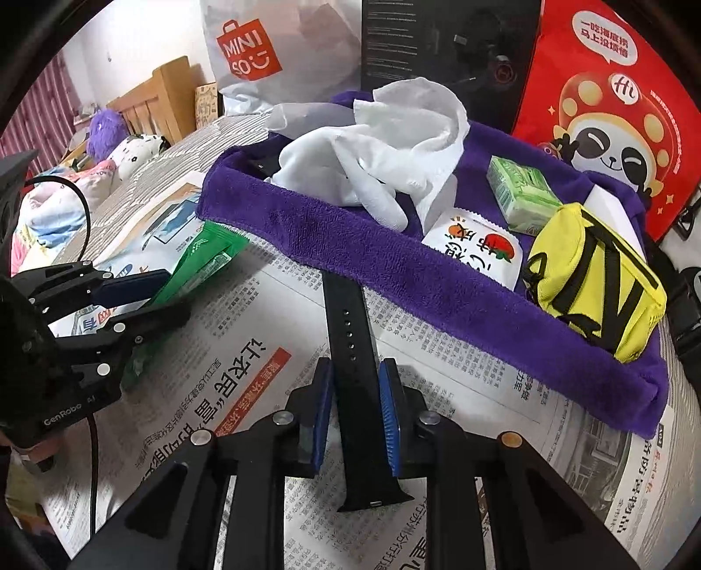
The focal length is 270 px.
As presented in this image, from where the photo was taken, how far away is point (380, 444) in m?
0.107

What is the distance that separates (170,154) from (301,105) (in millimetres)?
230

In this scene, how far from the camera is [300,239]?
5.94 inches

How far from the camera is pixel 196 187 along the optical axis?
0.721 feet

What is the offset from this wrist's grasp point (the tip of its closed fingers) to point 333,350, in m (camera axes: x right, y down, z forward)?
(-0.012, -0.011, 0.001)

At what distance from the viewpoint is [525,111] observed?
0.638 feet

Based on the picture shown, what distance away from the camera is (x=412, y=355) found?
13.0 cm

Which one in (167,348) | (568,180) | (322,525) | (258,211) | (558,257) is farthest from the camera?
(568,180)

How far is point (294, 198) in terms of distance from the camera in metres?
0.141

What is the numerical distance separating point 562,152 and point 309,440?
0.331 metres

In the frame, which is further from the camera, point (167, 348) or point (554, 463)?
point (167, 348)

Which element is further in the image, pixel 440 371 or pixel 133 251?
pixel 133 251

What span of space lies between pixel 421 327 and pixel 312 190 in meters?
0.108

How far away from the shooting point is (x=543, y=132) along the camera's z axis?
19.5cm

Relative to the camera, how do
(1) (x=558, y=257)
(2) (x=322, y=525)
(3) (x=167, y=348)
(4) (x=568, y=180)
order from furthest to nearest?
(4) (x=568, y=180) → (3) (x=167, y=348) → (1) (x=558, y=257) → (2) (x=322, y=525)

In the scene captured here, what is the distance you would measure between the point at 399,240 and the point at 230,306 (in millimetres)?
102

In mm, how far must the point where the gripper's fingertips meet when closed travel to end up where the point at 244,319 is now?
70

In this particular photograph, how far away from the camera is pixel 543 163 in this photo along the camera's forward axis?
0.644ft

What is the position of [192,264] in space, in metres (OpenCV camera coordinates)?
(-0.102, -0.021, 0.145)

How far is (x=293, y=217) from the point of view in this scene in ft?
0.475

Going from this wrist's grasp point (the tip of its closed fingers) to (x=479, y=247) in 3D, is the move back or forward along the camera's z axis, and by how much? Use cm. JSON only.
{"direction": "forward", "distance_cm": 2.6}

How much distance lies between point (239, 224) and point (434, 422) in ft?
0.575

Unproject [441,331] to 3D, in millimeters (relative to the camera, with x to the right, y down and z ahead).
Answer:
(45, 17, 136)

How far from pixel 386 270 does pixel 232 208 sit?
0.405 feet

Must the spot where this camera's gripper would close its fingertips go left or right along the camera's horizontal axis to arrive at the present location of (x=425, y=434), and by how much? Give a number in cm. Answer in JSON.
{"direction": "right", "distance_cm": 2.0}

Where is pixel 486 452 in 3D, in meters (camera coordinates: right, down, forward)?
(0.039, 0.047, 0.065)

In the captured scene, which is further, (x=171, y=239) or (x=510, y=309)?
(x=171, y=239)
